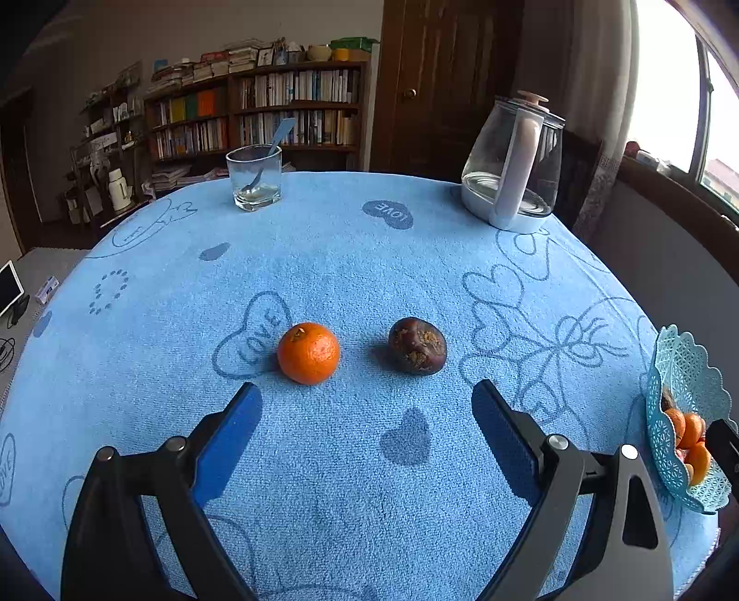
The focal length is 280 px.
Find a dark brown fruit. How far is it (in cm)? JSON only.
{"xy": [417, 346], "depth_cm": 17.2}
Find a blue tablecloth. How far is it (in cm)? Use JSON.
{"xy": [324, 463], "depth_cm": 13.9}
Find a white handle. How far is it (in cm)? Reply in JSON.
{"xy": [515, 169], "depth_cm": 26.2}
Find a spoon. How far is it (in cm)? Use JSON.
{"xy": [254, 183], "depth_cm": 32.5}
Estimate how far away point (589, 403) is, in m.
0.17
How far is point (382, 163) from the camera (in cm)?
168.1
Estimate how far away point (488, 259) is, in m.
0.29
